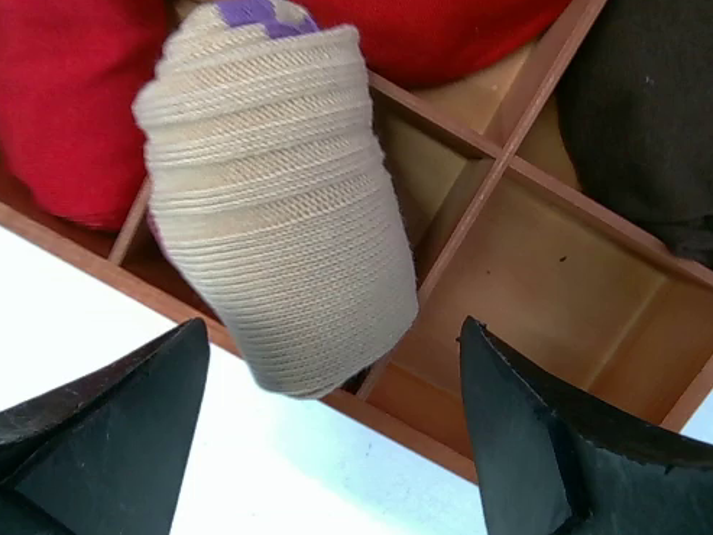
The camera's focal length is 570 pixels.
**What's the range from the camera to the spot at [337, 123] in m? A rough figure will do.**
0.13

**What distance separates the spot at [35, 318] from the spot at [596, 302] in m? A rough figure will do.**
0.21

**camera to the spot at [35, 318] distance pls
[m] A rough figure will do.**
0.22

